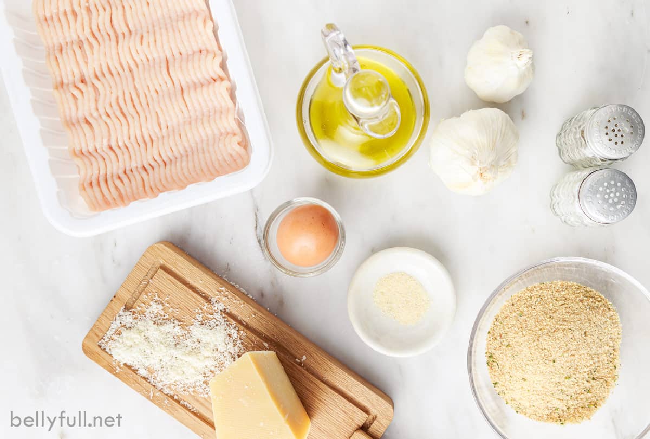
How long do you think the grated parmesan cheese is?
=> 101 mm
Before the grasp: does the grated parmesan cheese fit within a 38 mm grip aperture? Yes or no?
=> no
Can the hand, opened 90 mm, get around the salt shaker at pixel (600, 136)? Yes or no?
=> yes
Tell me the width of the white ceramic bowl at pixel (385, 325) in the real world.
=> 77 mm
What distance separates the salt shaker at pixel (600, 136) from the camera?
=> 427 mm
